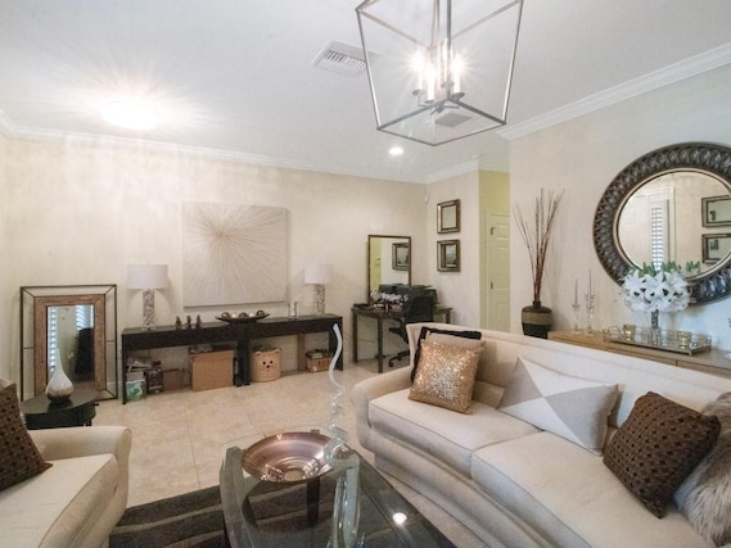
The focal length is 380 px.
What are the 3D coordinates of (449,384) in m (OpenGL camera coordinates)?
(0.49, -0.65, -2.23)

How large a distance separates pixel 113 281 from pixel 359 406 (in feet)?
10.00

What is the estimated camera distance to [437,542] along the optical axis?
4.49 feet

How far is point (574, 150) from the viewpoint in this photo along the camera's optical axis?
10.7ft

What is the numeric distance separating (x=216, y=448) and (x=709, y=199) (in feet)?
12.4

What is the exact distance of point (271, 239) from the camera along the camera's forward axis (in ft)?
14.9

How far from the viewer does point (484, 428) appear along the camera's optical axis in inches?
75.9

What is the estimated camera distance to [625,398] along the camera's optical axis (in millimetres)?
1827

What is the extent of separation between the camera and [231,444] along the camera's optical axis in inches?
74.8

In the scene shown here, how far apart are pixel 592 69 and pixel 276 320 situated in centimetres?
374

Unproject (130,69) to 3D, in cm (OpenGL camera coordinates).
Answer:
(-158, 137, -250)

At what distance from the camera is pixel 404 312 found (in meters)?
4.67

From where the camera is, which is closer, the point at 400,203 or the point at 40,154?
the point at 40,154

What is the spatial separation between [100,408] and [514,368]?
3.65 metres

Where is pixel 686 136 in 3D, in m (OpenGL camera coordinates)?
(2.20, 0.94, -2.63)

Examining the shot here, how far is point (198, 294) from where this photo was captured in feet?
13.7

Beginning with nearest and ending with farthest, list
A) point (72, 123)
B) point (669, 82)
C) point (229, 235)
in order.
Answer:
1. point (669, 82)
2. point (72, 123)
3. point (229, 235)

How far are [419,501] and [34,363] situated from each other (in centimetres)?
376

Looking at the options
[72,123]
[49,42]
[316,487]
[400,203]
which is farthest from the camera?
[400,203]

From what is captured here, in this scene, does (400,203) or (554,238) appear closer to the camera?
(554,238)

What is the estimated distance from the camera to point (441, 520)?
1.92 metres

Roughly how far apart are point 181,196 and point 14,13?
2.27 m

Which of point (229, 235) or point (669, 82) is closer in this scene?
point (669, 82)
